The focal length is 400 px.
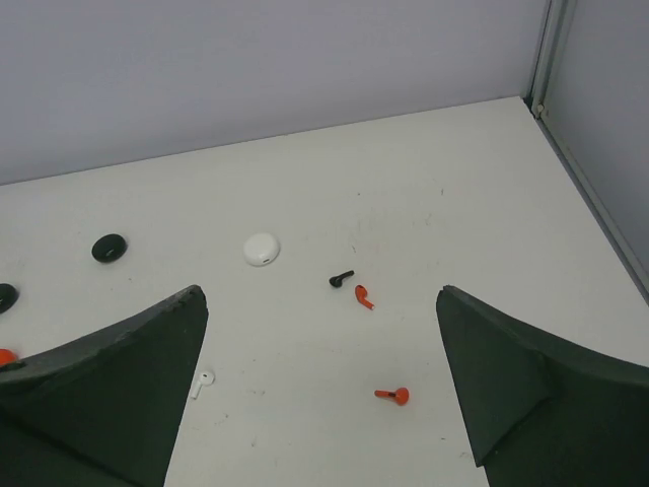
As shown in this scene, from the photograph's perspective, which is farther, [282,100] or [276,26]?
[282,100]

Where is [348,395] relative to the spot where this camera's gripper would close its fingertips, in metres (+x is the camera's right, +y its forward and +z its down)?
(0.024, 0.244, 0.131)

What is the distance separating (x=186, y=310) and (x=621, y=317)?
0.430 metres

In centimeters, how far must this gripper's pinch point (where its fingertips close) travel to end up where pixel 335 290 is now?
32.8

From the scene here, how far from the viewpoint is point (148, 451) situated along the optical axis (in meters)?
0.101

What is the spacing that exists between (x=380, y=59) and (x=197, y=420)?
0.570 meters

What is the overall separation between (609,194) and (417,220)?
246 mm

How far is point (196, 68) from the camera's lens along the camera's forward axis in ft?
2.086

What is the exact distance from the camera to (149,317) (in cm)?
10.7

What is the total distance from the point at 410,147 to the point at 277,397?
418mm

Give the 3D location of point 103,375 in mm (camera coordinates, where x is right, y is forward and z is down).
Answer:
(-46, 80, 27)

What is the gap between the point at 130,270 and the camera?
1.858 feet

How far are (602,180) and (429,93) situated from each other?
0.979 ft

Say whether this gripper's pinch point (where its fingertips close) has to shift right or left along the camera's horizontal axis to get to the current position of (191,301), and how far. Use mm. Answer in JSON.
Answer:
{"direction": "left", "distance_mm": 44}

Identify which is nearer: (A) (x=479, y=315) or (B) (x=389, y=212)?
(A) (x=479, y=315)

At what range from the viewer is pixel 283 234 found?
0.550 metres

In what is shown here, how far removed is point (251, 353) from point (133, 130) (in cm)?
51.5

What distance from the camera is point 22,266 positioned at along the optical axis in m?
0.620

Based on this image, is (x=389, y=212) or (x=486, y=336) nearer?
(x=486, y=336)

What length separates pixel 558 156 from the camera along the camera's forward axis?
59.8 centimetres

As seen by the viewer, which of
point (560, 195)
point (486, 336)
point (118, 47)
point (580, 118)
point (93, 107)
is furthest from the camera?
point (93, 107)

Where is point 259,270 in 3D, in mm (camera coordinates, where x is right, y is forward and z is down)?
(-88, 518, 31)

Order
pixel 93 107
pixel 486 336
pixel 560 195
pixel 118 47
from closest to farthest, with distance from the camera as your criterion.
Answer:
1. pixel 486 336
2. pixel 560 195
3. pixel 118 47
4. pixel 93 107

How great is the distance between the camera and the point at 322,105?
68.5 centimetres

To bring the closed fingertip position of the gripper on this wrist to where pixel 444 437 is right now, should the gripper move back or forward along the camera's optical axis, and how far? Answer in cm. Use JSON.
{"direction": "forward", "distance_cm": 20.3}

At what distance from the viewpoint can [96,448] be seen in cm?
7.8

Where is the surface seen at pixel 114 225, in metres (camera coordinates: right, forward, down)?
(-0.345, 0.639, -0.034)
